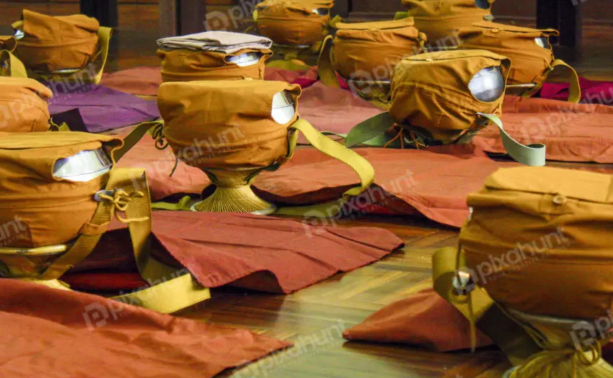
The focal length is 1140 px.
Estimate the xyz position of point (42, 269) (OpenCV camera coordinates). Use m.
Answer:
(-0.50, 0.15, 2.15)

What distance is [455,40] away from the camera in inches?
187

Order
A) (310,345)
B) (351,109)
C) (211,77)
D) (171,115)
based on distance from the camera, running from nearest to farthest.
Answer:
1. (310,345)
2. (171,115)
3. (211,77)
4. (351,109)

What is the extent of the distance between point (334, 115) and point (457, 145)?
93 centimetres

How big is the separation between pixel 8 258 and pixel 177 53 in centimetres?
164

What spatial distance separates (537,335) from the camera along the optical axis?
5.59 feet

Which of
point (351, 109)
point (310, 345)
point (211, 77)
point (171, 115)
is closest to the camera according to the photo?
point (310, 345)

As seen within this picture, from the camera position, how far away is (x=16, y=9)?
10.3m

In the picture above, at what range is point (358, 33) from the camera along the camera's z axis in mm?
4215

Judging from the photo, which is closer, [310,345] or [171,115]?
[310,345]

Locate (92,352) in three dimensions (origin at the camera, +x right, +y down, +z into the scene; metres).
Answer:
(-0.35, 0.27, 1.85)

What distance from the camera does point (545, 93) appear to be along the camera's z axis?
4612 millimetres

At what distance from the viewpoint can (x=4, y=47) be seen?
4.12 meters

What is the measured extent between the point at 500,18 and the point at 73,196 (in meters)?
6.77

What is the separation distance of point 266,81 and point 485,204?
1.28m

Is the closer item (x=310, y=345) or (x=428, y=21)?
(x=310, y=345)

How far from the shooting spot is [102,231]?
2169mm

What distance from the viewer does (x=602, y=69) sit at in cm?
558

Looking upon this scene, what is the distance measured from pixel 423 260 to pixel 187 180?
2.93 feet

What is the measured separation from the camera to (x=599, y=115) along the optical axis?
4.04 m

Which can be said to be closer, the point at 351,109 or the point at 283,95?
the point at 283,95

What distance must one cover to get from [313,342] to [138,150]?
179 cm

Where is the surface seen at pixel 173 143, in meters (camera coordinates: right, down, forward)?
(-0.33, -0.11, 2.83)
